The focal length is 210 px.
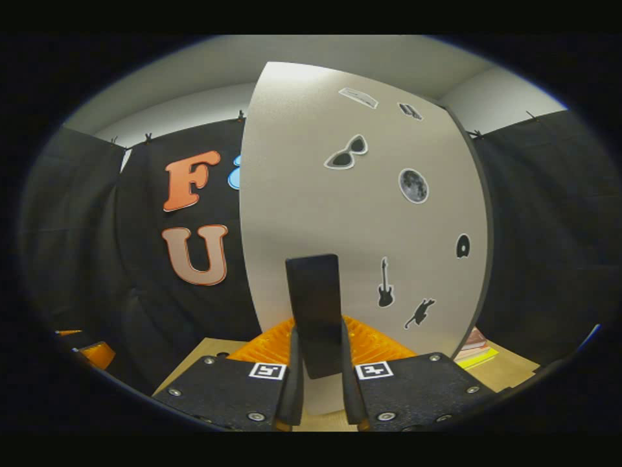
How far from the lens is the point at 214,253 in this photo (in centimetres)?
77.3

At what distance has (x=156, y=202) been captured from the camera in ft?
2.445

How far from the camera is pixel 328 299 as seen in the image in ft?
0.410

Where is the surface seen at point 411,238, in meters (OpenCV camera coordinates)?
(0.102, 0.005, 0.193)

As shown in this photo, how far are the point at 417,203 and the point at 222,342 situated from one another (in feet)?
3.183

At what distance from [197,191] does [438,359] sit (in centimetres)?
94.0

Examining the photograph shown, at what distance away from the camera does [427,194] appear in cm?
20.2

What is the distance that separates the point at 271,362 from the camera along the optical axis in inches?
3.10

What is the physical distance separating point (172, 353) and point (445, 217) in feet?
3.889

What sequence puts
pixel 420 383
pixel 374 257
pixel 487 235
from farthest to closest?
pixel 487 235, pixel 374 257, pixel 420 383

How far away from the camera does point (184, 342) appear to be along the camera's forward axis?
2.299ft

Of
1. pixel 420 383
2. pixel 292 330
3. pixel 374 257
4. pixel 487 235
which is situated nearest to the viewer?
pixel 420 383

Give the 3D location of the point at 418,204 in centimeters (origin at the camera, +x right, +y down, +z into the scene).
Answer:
(11.4, -3.6, 19.8)

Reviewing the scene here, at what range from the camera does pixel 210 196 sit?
787 millimetres

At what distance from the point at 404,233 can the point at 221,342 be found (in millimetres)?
949

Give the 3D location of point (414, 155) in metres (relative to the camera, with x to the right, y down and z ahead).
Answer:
(0.118, -0.104, 0.202)

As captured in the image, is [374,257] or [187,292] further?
[187,292]

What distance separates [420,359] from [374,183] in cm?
16.8

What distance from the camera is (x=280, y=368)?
6.8 centimetres

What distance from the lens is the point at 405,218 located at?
19.3cm

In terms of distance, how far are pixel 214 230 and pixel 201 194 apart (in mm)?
191

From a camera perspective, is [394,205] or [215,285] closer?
[394,205]

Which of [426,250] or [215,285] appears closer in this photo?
[426,250]
